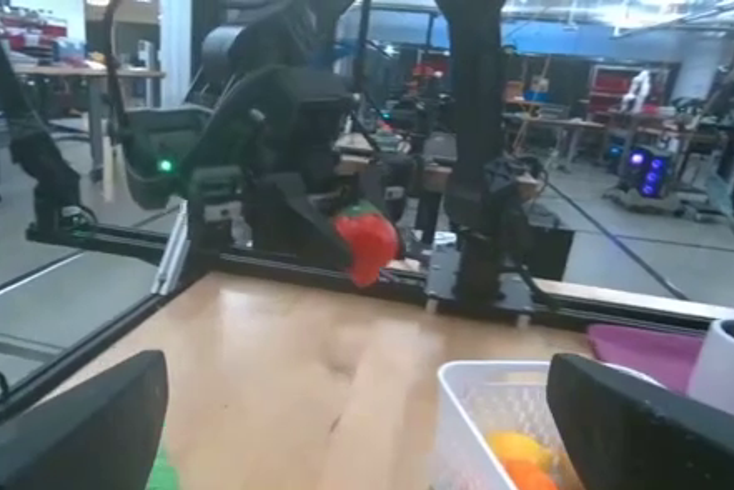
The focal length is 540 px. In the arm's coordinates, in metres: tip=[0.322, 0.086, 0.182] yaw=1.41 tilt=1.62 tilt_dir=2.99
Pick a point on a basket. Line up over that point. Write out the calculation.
Basket: pixel (493, 400)
Where the gripper would land: below the image
Gap right in the image ≈ 0.130 m
Gap up in the image ≈ 0.227 m
Image right, in the arm's axes = (cos(yaw), sin(yaw)) = (cos(1.41), sin(1.41)) = (0.160, 0.987)
Image up, in the arm's axes = (-sin(yaw), cos(yaw)) = (-0.987, 0.160)
Move = gap right × image right + gap up × image up = 0.130 × (0.160, 0.987) + 0.227 × (-0.987, 0.160) = (-0.203, 0.165) m
Goal = tip + move = (0.322, 0.086) + (-0.203, 0.165) = (0.119, 0.251) m
Length of the move = √((-0.203)² + 0.165²) = 0.262 m
Lined up before the move (within 0.02 m)? 0.262 ≥ 0.02, so no
